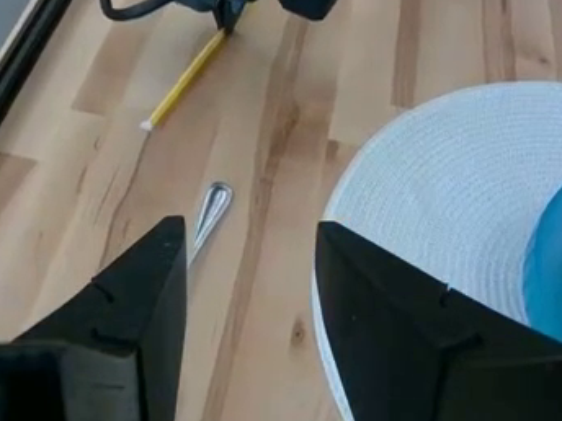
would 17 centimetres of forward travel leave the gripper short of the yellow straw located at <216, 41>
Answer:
Yes
